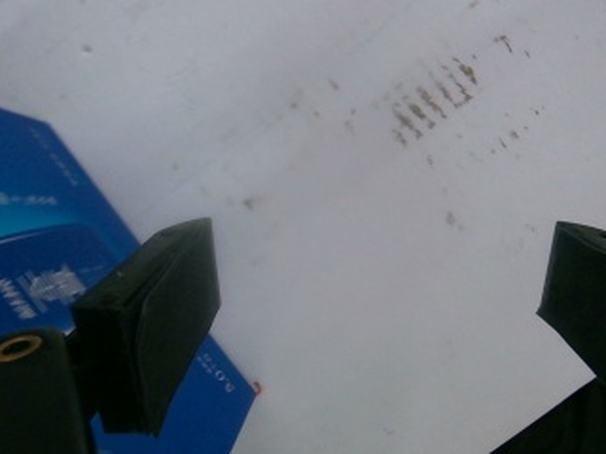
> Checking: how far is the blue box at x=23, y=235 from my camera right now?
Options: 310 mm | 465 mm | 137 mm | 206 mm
206 mm
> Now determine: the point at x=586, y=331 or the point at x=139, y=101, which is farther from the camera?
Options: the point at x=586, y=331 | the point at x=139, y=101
the point at x=139, y=101
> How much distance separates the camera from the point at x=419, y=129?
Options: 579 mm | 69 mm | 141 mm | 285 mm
285 mm
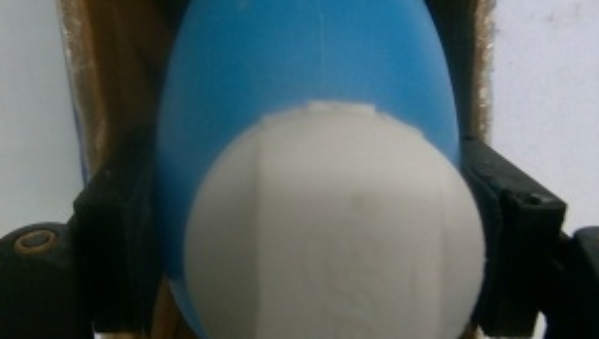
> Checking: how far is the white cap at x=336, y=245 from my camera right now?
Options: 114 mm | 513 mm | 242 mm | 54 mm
54 mm
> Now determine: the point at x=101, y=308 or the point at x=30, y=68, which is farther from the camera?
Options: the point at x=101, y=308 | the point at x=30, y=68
the point at x=30, y=68
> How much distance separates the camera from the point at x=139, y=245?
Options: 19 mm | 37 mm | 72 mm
72 mm
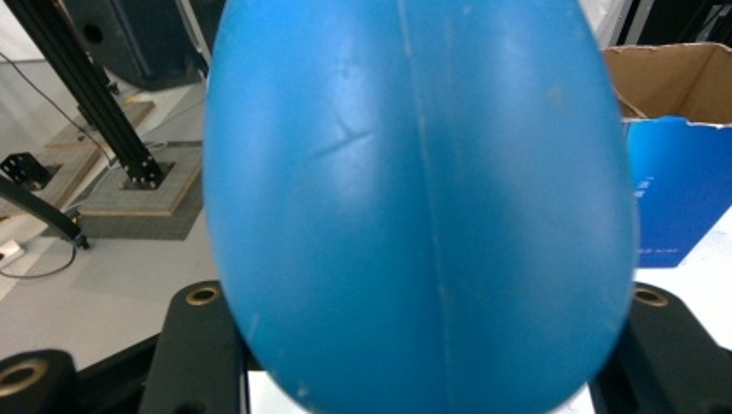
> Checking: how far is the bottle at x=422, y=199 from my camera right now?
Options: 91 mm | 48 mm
48 mm
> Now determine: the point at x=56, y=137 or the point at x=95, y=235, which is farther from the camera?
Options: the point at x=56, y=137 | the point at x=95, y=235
the point at x=56, y=137
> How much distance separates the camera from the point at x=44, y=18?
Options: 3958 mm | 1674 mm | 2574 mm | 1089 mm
1089 mm
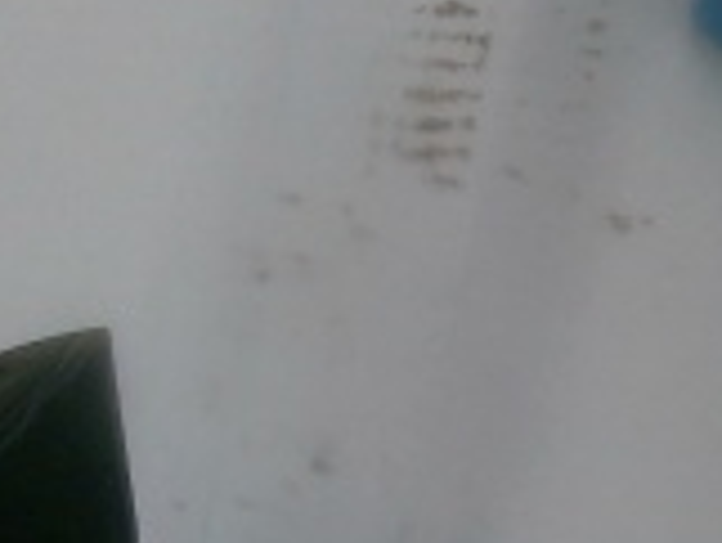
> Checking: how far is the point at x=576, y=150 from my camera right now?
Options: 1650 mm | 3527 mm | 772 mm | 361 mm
361 mm
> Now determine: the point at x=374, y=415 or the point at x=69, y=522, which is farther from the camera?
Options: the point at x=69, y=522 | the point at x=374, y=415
the point at x=374, y=415
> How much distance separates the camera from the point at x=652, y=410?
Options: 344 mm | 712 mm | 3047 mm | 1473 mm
344 mm
